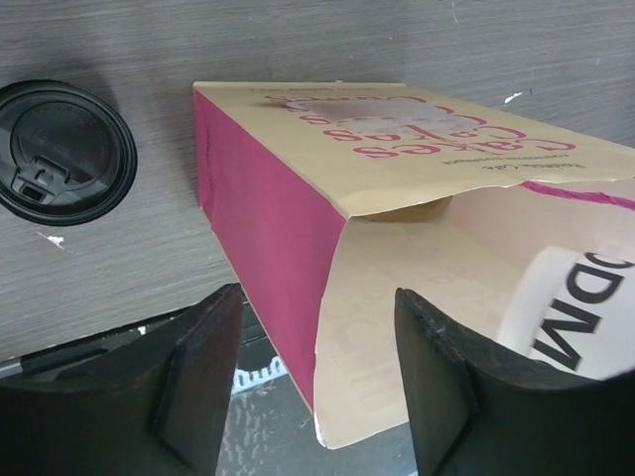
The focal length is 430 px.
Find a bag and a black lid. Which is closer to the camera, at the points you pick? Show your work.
Bag: pixel (363, 200), depth ≈ 13.8 cm
Black lid: pixel (54, 153), depth ≈ 28.3 cm
Depths: 13.8 < 28.3
Closer: bag
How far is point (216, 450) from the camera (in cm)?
11.5
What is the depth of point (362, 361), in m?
0.227
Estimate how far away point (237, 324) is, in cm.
14.1
